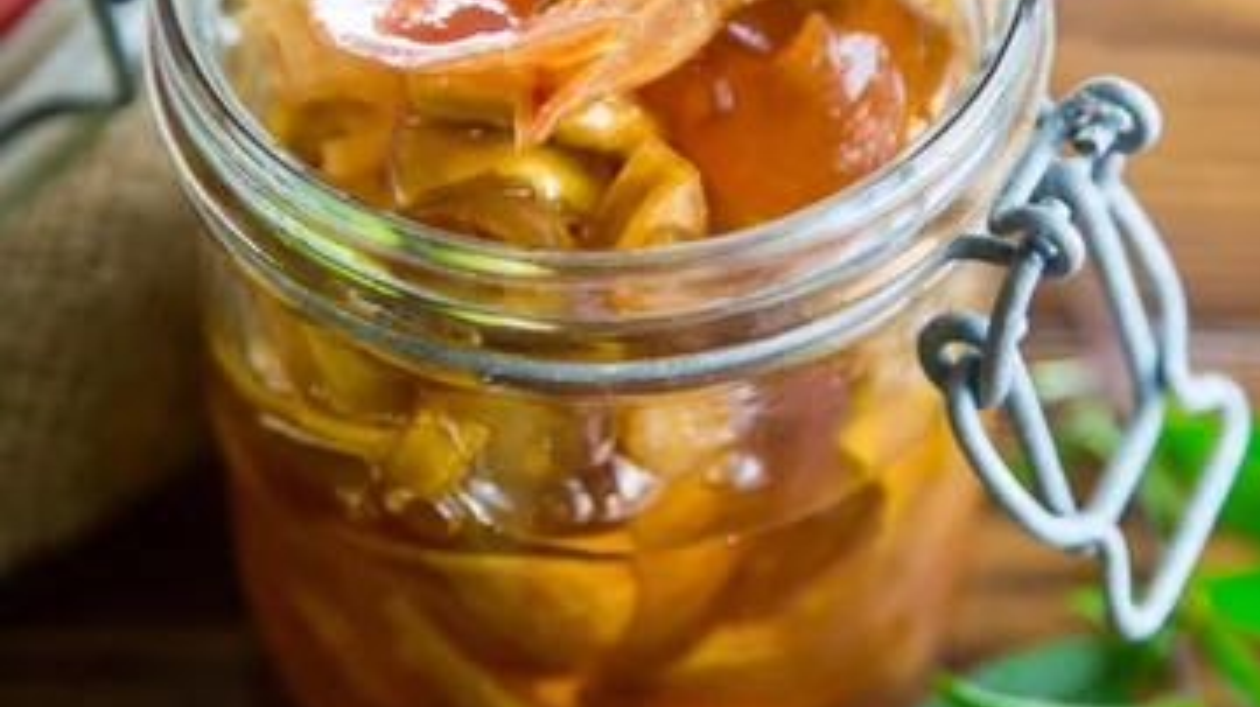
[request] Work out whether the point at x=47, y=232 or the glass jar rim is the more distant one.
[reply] The point at x=47, y=232
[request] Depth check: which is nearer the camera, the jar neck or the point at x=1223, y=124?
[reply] The jar neck
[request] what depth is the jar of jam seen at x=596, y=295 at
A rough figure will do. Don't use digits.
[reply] Four hundred twenty-six millimetres
